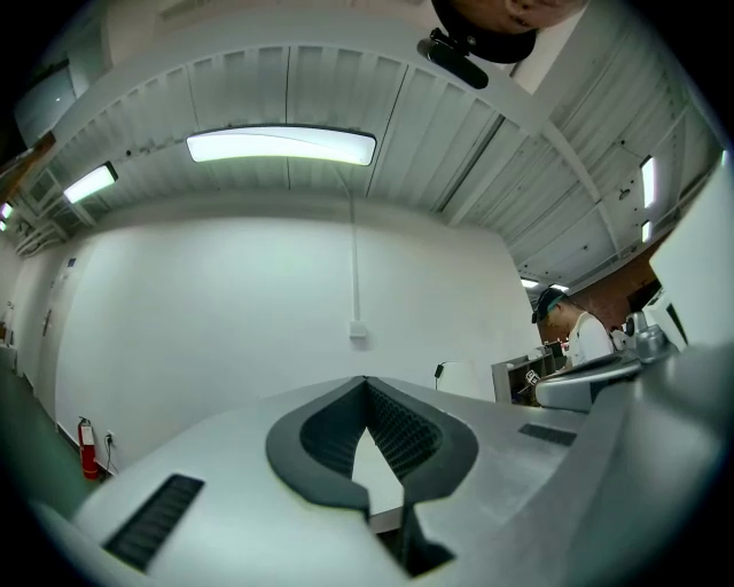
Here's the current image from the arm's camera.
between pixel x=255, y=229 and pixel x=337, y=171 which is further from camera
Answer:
pixel x=337, y=171
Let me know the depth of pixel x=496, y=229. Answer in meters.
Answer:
1.986 m
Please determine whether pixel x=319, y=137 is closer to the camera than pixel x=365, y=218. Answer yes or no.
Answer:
yes
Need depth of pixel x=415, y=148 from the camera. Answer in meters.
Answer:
1.142 m
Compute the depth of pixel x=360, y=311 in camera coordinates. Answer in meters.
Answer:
1.038 m
